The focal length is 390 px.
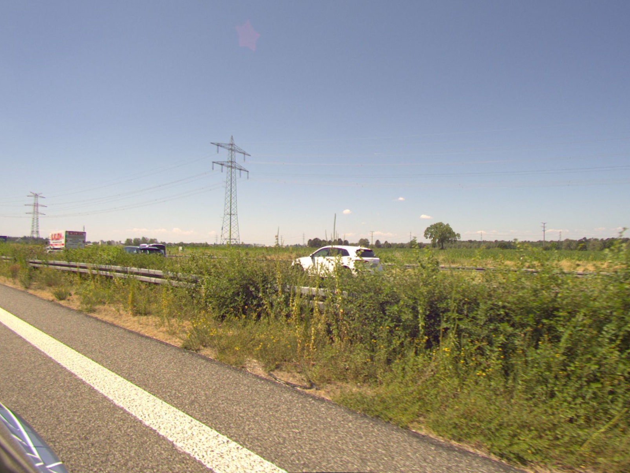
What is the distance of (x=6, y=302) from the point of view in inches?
416

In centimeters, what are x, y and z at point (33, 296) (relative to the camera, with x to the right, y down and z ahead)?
(-811, 167, 1176)

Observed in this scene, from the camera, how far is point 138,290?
10.2 metres

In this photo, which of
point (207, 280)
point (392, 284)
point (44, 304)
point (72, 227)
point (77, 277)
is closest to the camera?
point (392, 284)

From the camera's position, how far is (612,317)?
3170 mm

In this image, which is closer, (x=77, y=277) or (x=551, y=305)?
(x=551, y=305)

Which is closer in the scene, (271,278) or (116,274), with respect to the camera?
(271,278)

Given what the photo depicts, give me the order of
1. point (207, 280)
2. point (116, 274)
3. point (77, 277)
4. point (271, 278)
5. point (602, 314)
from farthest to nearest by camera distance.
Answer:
1. point (77, 277)
2. point (116, 274)
3. point (207, 280)
4. point (271, 278)
5. point (602, 314)

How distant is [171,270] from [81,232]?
182 ft

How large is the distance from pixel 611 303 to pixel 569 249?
2.32 feet

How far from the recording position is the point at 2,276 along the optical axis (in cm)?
1859

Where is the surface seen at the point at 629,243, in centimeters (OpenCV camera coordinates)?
(259, 6, 311)

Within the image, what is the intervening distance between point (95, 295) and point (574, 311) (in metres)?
11.4

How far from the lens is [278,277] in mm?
6565

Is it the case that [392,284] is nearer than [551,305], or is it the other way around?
[551,305]

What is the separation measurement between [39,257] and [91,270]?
286 inches

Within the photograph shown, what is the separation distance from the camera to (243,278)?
22.9ft

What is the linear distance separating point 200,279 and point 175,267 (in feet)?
5.48

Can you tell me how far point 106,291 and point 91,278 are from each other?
412 cm

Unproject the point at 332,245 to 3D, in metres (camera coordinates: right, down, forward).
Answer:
(0.26, 0.13, 5.59)

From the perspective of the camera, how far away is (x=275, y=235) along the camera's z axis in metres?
6.89

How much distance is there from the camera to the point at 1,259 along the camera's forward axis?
22.9m

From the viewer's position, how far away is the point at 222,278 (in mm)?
7444
